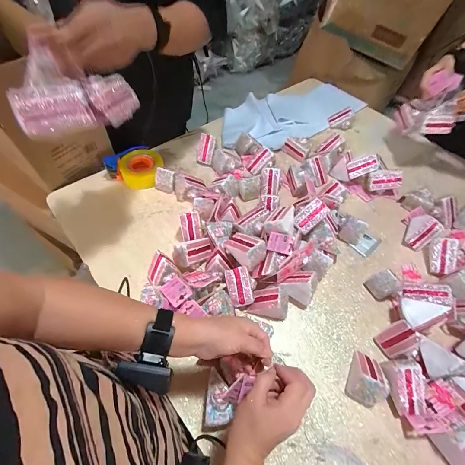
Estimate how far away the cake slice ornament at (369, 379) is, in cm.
51.2
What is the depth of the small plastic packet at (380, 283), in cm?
62.4
